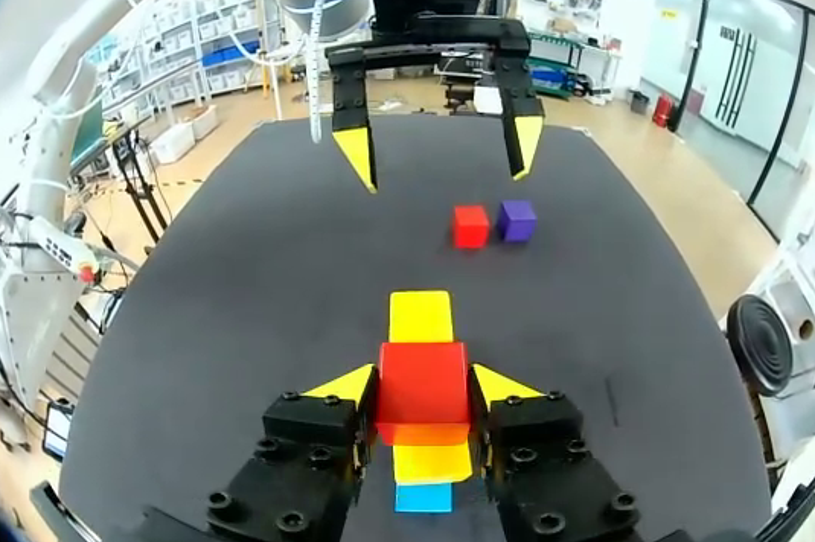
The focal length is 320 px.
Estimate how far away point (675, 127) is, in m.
2.965
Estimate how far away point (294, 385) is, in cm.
20.7
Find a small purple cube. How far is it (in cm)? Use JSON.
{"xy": [518, 218], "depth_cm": 31.5}
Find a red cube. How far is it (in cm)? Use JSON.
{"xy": [471, 221], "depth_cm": 30.6}
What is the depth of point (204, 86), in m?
2.978
